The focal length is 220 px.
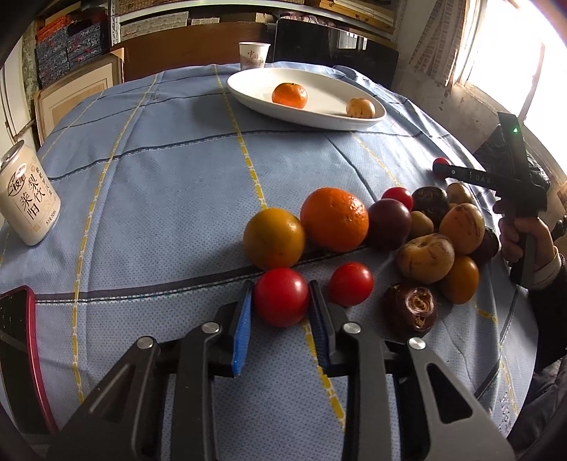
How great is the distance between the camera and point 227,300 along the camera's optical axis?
4.85 inches

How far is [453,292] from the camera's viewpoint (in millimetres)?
123

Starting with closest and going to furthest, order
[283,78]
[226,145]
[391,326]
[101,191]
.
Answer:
[391,326] → [101,191] → [226,145] → [283,78]

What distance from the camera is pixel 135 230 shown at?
0.466 feet

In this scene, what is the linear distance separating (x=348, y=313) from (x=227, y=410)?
92 mm

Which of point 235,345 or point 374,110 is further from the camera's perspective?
point 374,110

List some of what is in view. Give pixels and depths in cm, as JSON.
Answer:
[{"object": "large orange", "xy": [334, 219], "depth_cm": 12.6}, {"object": "counter", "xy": [160, 170], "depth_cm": 18.1}, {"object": "mandarin", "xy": [290, 95], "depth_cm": 23.8}, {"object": "yellow-orange citrus", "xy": [274, 238], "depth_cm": 11.8}, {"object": "tomato", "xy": [281, 296], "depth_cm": 10.3}, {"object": "brown fruit", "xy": [360, 107], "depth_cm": 26.0}]

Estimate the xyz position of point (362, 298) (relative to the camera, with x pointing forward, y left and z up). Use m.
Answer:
(0.118, -0.048, -0.038)

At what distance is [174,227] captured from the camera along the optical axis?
148mm

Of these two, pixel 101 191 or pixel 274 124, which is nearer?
pixel 101 191

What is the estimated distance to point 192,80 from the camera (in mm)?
365

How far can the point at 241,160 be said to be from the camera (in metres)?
0.201

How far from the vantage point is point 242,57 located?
37.4cm

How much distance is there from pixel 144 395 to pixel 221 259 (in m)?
0.104

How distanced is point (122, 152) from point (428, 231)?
1.080ft

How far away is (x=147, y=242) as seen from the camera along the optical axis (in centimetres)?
13.8

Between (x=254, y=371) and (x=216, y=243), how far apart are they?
87mm

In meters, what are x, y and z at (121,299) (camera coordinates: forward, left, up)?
(0.110, 0.103, -0.043)
